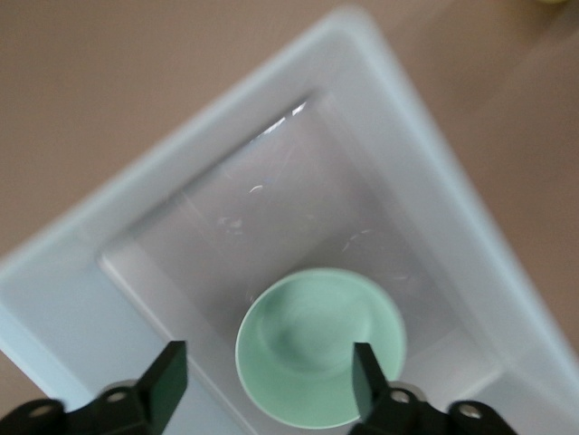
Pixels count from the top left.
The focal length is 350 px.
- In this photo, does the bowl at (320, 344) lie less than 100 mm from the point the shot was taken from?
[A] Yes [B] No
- [B]
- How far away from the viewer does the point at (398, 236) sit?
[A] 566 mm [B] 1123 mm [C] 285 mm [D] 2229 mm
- [C]
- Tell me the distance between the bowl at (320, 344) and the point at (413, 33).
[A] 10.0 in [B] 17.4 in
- [A]
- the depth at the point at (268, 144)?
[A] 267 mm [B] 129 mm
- [A]
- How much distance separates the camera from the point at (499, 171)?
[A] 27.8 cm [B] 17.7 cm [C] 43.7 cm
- [A]
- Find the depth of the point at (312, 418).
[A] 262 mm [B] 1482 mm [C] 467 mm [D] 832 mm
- [A]
